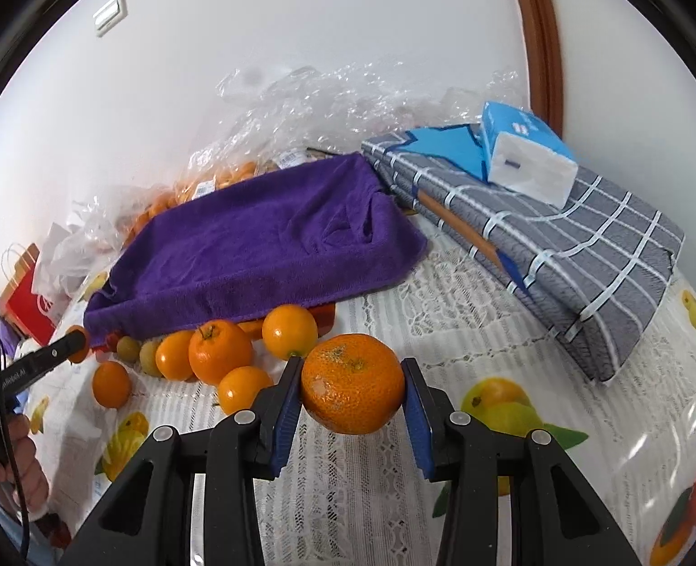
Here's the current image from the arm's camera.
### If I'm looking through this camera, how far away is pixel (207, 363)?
14.4cm

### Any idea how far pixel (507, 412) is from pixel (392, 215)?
15.4cm

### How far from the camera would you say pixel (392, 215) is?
20.3cm

